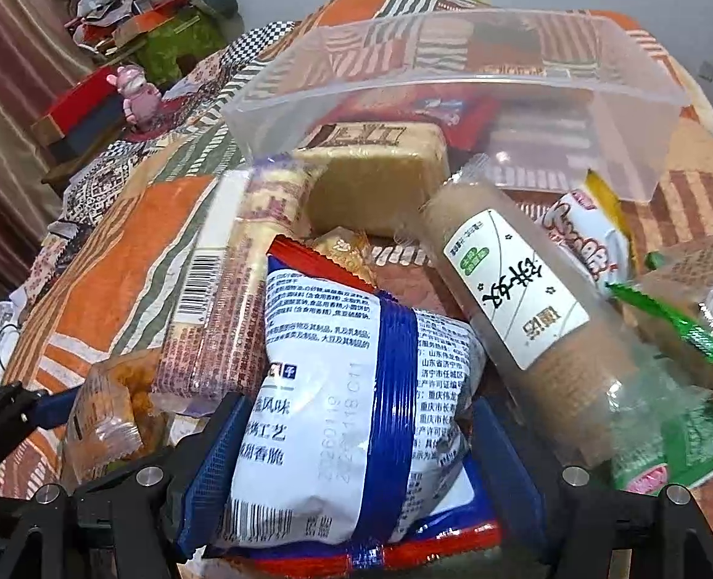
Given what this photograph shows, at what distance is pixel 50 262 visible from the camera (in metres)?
0.660

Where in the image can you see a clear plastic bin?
(639, 145)

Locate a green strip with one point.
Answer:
(703, 341)

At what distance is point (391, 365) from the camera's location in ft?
0.315

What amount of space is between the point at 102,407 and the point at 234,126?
0.166 metres

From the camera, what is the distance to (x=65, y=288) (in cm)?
30.7

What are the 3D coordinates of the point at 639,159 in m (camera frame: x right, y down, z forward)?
(0.145, -0.069, 0.148)

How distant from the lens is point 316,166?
173 mm

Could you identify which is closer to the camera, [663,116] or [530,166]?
[663,116]

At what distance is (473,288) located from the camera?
117 mm

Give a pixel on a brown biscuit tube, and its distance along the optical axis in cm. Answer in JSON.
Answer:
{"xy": [522, 317], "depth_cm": 9.9}

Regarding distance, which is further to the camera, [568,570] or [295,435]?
[295,435]

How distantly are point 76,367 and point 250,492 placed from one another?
0.231 metres

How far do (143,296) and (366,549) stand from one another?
23.5 cm

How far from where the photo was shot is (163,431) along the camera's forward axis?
154mm

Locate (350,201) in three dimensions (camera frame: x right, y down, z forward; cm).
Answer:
(-0.3, -4.3, 18.5)

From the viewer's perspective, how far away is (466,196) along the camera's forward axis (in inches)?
5.51

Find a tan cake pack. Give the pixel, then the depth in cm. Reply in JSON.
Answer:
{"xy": [380, 176], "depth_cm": 16.8}

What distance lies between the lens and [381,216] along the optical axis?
0.187 m

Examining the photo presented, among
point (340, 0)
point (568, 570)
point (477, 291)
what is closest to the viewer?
point (568, 570)
